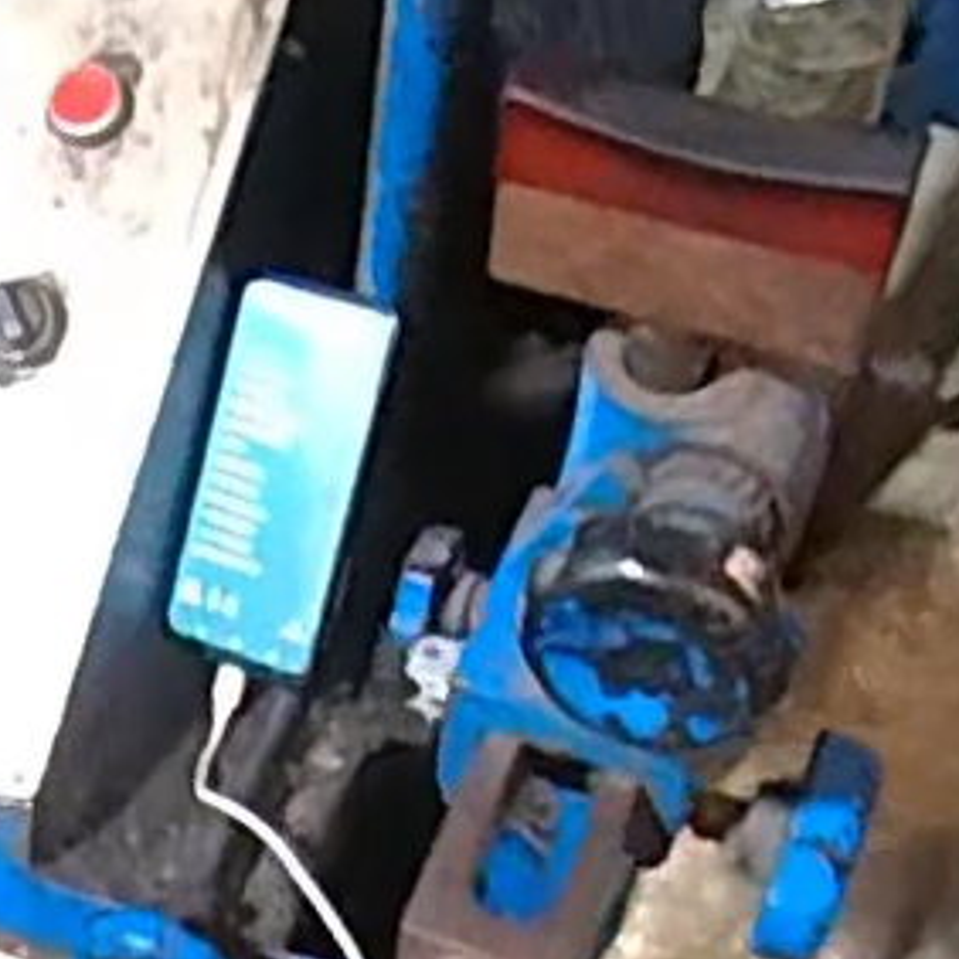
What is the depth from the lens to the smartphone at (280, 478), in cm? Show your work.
Edges: (326, 290), (231, 664)
True size parallel to the image plane ≈ 15.7 cm
Size in the image = √((326 − 231)² + (664 − 290)²) = 386 px
Focal length ≈ 2100 px
Distance = focal length × true size / size in the image = 2100 × 15.7 / 386 = 85.4 cm
